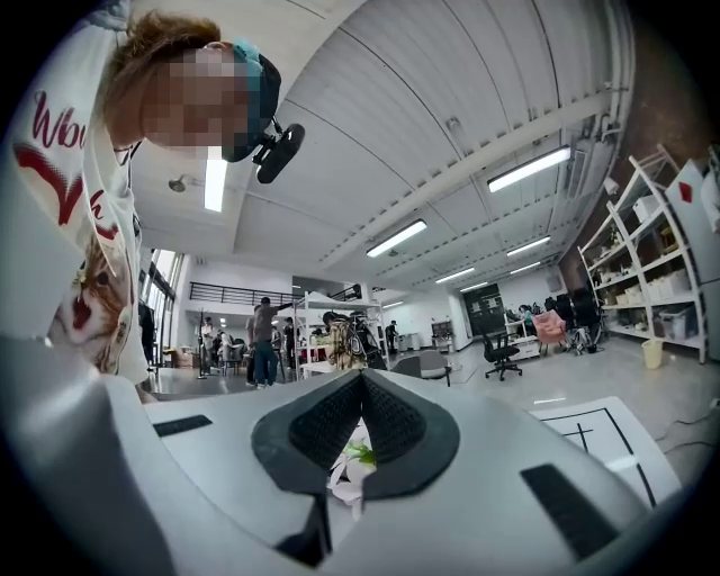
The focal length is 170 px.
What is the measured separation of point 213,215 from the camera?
6.479 ft

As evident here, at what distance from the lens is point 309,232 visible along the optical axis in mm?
2871

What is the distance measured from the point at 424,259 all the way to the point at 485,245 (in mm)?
1771

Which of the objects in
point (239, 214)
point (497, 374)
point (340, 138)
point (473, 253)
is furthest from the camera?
point (473, 253)

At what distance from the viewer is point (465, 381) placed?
2.531 meters

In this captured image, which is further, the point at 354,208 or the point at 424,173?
the point at 354,208

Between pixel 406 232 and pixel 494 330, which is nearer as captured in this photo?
pixel 406 232

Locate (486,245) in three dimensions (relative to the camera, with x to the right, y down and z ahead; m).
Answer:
(3.383, -1.120, 3.995)

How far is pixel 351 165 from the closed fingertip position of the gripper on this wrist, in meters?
2.214

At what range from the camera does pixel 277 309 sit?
2.967 m

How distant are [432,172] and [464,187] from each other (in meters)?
0.656

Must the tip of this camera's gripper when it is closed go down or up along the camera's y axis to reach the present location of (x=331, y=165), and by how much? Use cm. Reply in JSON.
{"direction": "up", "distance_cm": 145.6}

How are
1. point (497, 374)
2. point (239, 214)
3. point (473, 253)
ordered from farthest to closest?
1. point (473, 253)
2. point (497, 374)
3. point (239, 214)

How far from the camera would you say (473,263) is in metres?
5.027

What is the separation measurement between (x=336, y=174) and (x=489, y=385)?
3735mm

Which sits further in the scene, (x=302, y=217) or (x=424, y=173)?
(x=302, y=217)

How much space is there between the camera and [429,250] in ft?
13.371

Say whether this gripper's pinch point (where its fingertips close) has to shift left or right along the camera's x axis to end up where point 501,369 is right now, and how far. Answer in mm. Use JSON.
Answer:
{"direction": "right", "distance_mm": 2427}

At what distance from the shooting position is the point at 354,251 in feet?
12.056

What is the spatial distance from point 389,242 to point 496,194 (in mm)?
2066

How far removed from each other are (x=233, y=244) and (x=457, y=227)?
4253mm

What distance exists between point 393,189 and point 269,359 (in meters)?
3.467

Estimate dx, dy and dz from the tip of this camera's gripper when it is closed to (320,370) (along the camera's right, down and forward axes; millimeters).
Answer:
(-588, 1110, 2064)

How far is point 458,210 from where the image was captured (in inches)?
105.26

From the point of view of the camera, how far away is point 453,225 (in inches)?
122.38

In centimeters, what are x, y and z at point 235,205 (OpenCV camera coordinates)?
(-165.3, -105.7, 177.6)

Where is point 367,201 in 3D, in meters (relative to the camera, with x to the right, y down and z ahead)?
(0.062, -1.258, 2.366)
